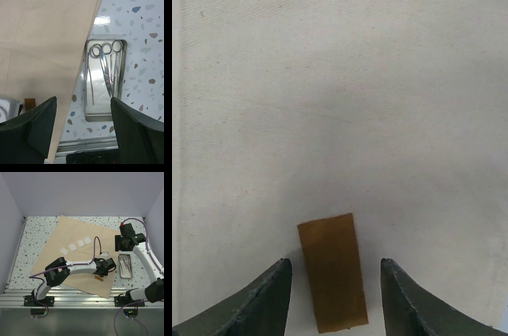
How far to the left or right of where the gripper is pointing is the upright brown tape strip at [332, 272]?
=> 0.002 m to the left.
